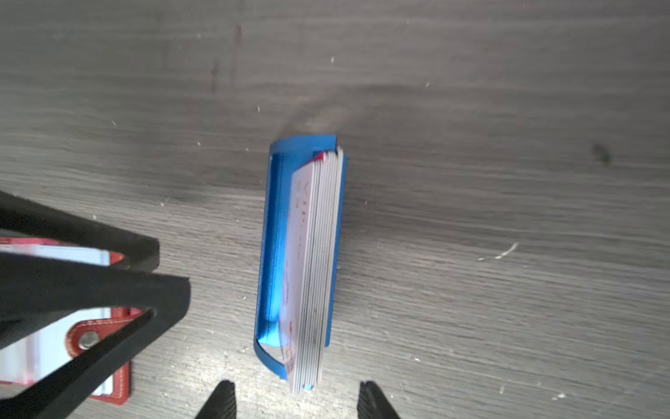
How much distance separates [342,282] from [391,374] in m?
0.06

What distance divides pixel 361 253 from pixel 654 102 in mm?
150

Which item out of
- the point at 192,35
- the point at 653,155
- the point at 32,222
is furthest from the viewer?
the point at 192,35

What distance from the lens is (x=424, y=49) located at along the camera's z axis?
17.0 cm

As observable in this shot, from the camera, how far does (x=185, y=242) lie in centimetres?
18.9

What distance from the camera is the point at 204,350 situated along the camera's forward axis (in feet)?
0.61

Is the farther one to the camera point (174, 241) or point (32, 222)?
point (174, 241)

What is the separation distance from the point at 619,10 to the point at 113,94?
28.9 cm

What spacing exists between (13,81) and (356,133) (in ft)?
0.87

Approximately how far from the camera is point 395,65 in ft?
0.56

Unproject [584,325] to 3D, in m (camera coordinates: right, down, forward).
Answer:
(0.121, 0.054, 0.158)

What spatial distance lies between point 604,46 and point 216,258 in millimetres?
228

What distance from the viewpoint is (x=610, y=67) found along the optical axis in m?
0.16

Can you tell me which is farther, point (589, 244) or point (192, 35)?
point (192, 35)

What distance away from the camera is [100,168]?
199mm

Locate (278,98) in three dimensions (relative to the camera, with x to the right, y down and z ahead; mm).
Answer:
(-35, -62, 181)

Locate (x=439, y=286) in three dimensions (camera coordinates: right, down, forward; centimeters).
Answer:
(5.5, 3.9, 16.7)

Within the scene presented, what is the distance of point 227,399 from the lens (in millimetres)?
84

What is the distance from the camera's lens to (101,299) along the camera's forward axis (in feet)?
0.29

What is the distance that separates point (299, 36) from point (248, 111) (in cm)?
5.0

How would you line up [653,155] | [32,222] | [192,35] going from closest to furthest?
[32,222] → [653,155] → [192,35]

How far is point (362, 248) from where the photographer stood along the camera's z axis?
0.17 metres

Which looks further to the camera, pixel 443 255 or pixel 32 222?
pixel 443 255
